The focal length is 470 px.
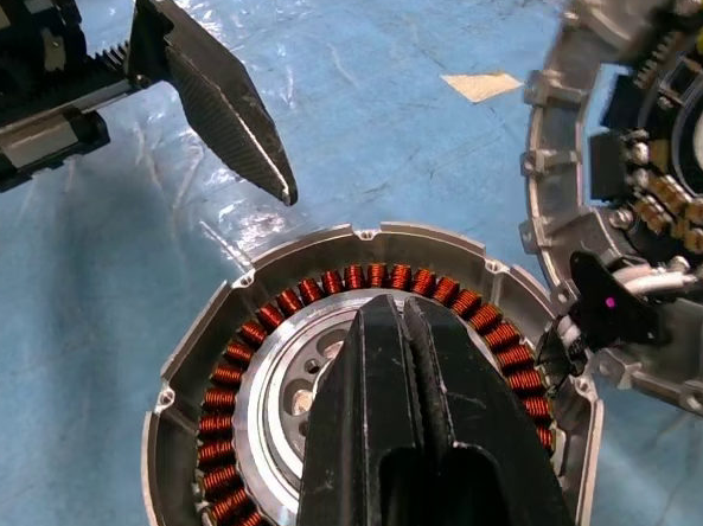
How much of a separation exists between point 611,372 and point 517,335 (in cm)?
2.2

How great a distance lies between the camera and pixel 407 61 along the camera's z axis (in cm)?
22.5

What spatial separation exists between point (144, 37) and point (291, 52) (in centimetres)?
13.5

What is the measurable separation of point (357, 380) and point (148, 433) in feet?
0.19

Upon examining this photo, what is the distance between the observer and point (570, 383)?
9.6 cm

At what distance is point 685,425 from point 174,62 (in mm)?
157

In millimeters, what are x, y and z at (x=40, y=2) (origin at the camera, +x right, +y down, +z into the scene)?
(-83, -70, 122)

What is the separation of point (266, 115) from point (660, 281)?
0.09 meters

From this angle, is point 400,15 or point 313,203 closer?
point 313,203

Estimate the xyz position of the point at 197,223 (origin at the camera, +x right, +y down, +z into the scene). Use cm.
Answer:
(-6.1, -1.6, 18.3)

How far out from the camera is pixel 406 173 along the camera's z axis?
17.9 centimetres

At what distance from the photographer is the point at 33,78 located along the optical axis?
0.425ft

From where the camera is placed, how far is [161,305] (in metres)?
0.16

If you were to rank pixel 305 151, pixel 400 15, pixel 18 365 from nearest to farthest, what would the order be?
pixel 18 365 < pixel 305 151 < pixel 400 15

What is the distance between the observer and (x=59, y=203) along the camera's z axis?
0.680 feet

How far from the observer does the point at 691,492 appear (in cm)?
10.8

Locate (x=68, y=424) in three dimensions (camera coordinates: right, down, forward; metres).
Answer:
(-0.087, 0.050, 0.141)

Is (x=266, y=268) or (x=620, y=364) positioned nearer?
(x=620, y=364)

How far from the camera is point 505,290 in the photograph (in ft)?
0.37

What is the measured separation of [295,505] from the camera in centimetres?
9.4

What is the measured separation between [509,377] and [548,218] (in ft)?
0.12

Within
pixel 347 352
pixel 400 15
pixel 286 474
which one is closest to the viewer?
pixel 347 352

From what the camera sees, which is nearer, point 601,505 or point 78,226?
point 601,505
